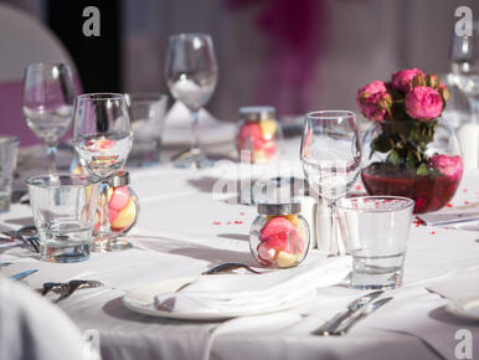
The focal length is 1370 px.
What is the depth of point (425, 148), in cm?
172.0
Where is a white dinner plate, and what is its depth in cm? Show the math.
Location: (202, 313)
Opposite edges: (123, 298), (307, 301)
Apparent size = √((307 - 123)² + (301 - 298)²) = 184 px
Physical size ≈ 17.8 cm
Distance = focal length × physical size / apparent size = 1370 × 17.8 / 184 = 132.5 cm
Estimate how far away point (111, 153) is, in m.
1.61
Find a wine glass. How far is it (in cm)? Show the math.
Location: (103, 150)
Opposite edges: (99, 93), (108, 251)
Apparent size = √((108 - 99)² + (251 - 93)²) = 158 px
Physical size ≈ 18.6 cm
Distance = focal length × physical size / apparent size = 1370 × 18.6 / 158 = 161.3 cm
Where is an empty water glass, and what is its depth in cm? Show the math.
Location: (375, 238)
Opposite edges: (374, 196), (379, 288)
Apparent size = √((379 - 374)² + (288 - 196)²) = 92 px
Physical size ≈ 9.2 cm
Distance = focal length × physical size / apparent size = 1370 × 9.2 / 92 = 137.0 cm
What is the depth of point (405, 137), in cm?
171.6
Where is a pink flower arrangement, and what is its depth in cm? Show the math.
Location: (408, 121)
Opposite edges: (392, 73), (432, 174)
Apparent size = √((432 - 392)² + (174 - 73)²) = 109 px
Physical size ≈ 13.6 cm
Distance = focal length × physical size / apparent size = 1370 × 13.6 / 109 = 170.9 cm
